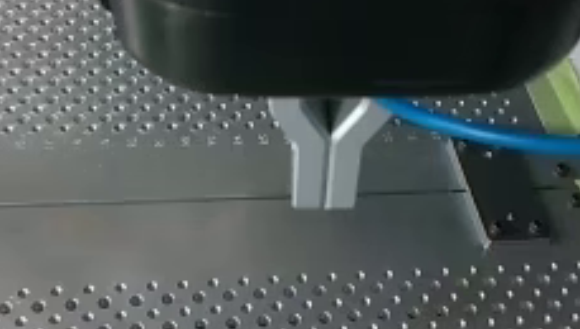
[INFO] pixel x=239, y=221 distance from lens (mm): 540
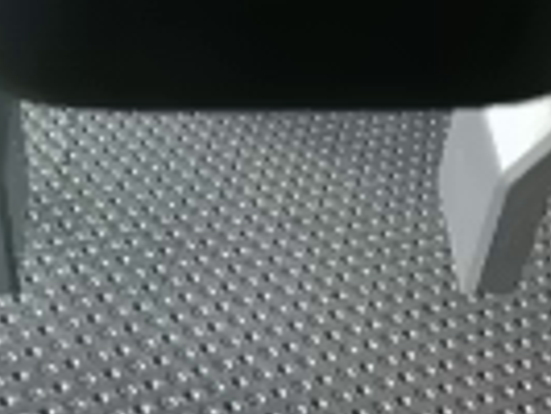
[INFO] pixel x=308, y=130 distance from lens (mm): 876
